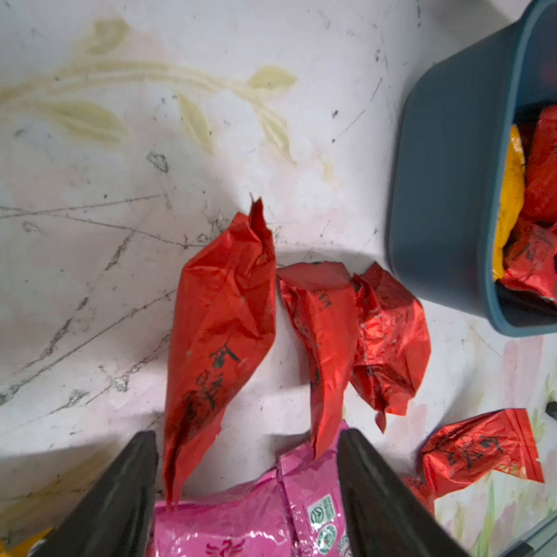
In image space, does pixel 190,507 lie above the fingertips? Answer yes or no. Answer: No.
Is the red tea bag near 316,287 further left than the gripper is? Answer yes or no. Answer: no
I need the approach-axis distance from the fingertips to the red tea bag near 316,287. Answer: 0.071 metres forward.
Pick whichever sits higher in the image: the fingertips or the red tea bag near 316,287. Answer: The red tea bag near 316,287.
